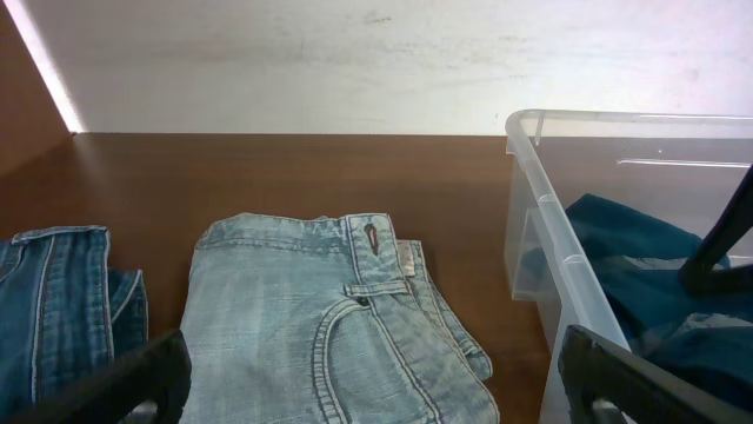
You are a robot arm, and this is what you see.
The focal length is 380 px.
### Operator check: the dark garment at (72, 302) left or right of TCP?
I'd say left.

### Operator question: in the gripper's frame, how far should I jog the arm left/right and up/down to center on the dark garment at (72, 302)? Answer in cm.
Go 21.2 cm to the left and 9.9 cm down.

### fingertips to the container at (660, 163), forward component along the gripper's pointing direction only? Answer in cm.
23.5 cm ahead.

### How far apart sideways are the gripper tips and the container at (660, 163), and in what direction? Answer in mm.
Best guess: 239 mm to the right.

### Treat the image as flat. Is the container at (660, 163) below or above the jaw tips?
In the image, the container at (660, 163) is above the jaw tips.

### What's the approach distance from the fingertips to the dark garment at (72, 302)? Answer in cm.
Something like 13.7 cm.

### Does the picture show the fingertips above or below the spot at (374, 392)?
In the picture, the fingertips are above the spot at (374, 392).

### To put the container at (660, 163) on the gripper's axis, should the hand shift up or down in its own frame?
In the gripper frame, the vertical direction toward the container at (660, 163) is down.

